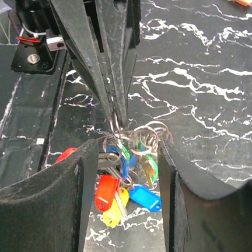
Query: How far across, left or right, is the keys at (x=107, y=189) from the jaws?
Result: 2.6 centimeters to the left
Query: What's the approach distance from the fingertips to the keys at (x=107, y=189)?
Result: ~2.9 centimeters
